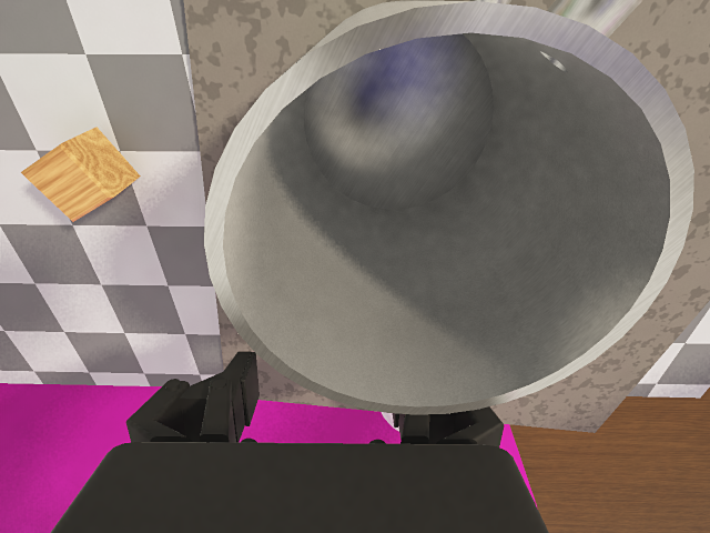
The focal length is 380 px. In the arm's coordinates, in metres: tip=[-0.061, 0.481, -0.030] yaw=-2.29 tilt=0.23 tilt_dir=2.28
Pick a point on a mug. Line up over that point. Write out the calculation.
Mug: pixel (449, 203)
Where the gripper would land: (334, 289)
Error right in the picture ≈ 0.048 m
Error up in the picture ≈ 0.058 m
Picture right, in the arm's axes = (cos(yaw), sin(yaw)) = (cos(-2.29), sin(-2.29)) = (-0.659, -0.752)
Picture up, in the arm's axes = (-sin(yaw), cos(yaw)) = (0.752, -0.659)
Move = error right × picture right + error up × picture up = 0.048 × (-0.659, -0.752) + 0.058 × (0.752, -0.659) = (0.012, -0.074) m
Target = tip + move = (-0.061, 0.481) + (0.012, -0.074) = (-0.049, 0.407) m
Length of the move = √(0.012² + (-0.074)²) = 0.075 m
Lined up already (within 0.02 m)? 0.075 ≥ 0.02, so no
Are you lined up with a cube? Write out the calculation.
Cube: pixel (81, 173)
Where the gripper would land: (334, 289)
Error right in the picture ≈ -0.091 m
Error up in the picture ≈ 0.068 m
Picture right, in the arm's axes = (cos(yaw), sin(yaw)) = (cos(-2.29), sin(-2.29)) = (-0.659, -0.752)
Picture up, in the arm's axes = (-sin(yaw), cos(yaw)) = (0.752, -0.659)
Move = error right × picture right + error up × picture up = -0.091 × (-0.659, -0.752) + 0.068 × (0.752, -0.659) = (0.111, 0.024) m
Target = tip + move = (-0.061, 0.481) + (0.111, 0.024) = (0.050, 0.505) m
Length of the move = √(0.111² + 0.024²) = 0.114 m
Lined up (within 0.02 m)? 0.114 ≥ 0.02, so no
